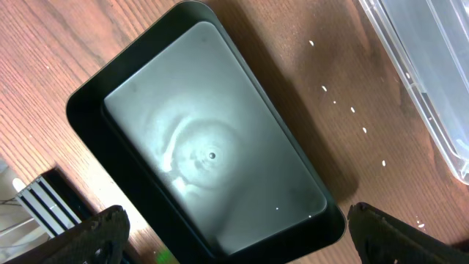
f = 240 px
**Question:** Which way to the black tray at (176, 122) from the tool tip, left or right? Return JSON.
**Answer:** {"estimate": "left"}

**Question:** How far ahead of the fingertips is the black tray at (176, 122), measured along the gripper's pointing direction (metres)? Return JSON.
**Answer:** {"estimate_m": 0.177}

